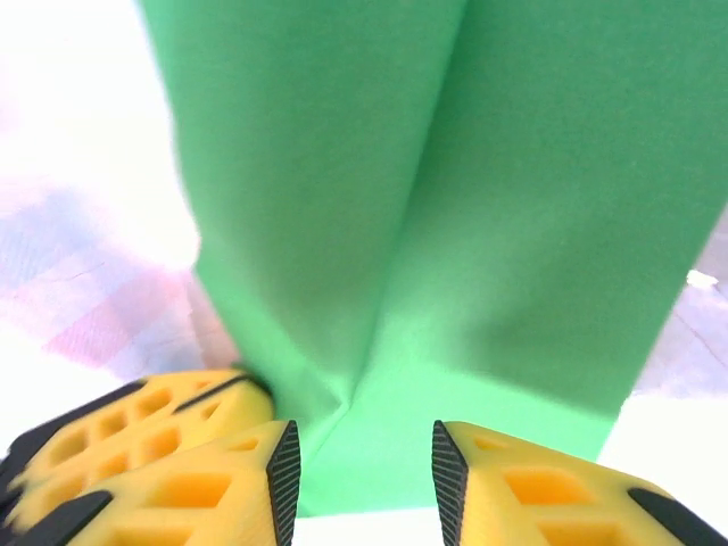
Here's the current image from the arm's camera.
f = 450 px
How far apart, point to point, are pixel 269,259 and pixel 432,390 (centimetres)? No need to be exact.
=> About 5 cm.
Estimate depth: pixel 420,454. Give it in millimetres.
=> About 128 mm.
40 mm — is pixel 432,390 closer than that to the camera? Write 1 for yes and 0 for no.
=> 0
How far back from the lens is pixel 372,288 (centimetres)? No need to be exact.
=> About 10 cm.
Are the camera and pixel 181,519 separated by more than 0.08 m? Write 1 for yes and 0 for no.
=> 0
